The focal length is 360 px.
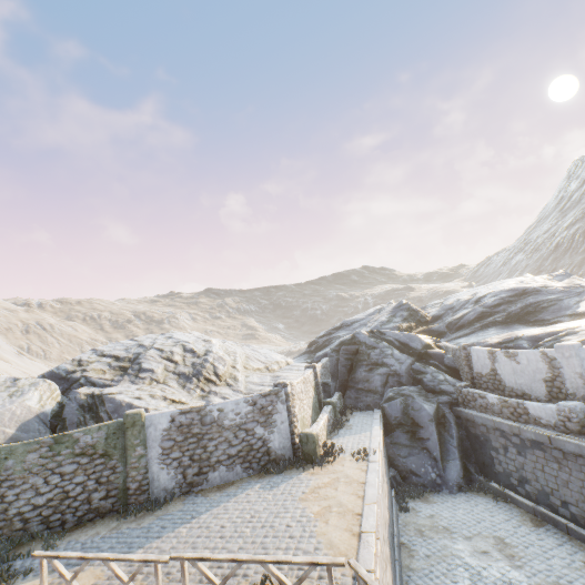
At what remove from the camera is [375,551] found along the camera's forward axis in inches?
339

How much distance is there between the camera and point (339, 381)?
24685 millimetres

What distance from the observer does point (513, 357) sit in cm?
1704

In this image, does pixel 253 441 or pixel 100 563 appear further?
pixel 253 441

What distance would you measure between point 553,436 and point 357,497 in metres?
8.34

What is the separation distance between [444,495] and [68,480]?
1601 cm

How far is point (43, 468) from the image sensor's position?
39.4 feet

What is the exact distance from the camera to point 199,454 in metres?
13.8

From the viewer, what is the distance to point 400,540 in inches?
577

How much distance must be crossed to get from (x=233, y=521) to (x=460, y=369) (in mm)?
16242

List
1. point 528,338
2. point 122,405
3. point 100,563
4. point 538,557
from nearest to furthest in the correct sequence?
point 100,563
point 538,557
point 122,405
point 528,338

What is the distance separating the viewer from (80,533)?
1154cm

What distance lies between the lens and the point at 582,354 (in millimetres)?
14299

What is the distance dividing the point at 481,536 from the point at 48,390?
1925 cm

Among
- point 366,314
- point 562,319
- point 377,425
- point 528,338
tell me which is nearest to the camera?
point 377,425

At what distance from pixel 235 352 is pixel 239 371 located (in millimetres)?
3958

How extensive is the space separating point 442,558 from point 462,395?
836 centimetres

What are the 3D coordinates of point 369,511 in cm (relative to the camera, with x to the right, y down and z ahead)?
(208, 598, 1020)

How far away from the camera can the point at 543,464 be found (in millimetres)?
14765

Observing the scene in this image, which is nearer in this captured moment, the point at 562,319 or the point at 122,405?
the point at 122,405

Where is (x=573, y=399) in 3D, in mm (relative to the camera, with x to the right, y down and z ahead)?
(10898, 4121, 14411)

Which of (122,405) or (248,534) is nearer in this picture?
(248,534)

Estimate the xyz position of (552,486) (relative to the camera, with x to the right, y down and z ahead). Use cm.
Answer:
(993, 742, 1438)
